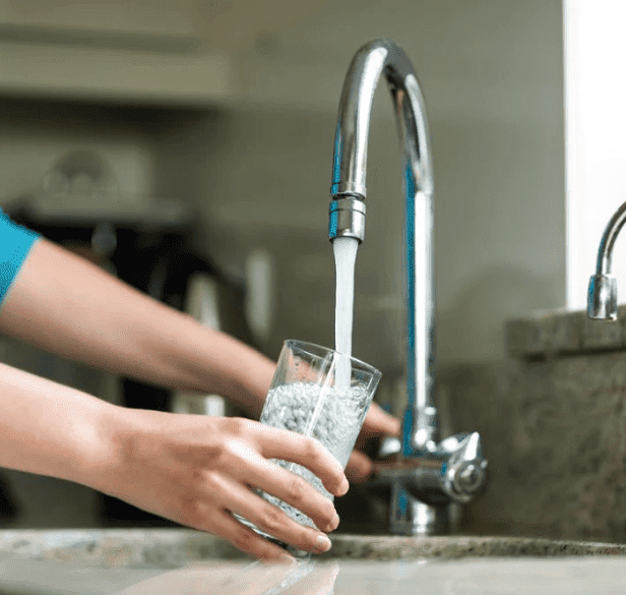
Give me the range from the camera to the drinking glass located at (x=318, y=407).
0.981 m

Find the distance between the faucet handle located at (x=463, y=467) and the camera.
1.149 m

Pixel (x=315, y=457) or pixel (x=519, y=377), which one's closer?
Pixel (x=315, y=457)

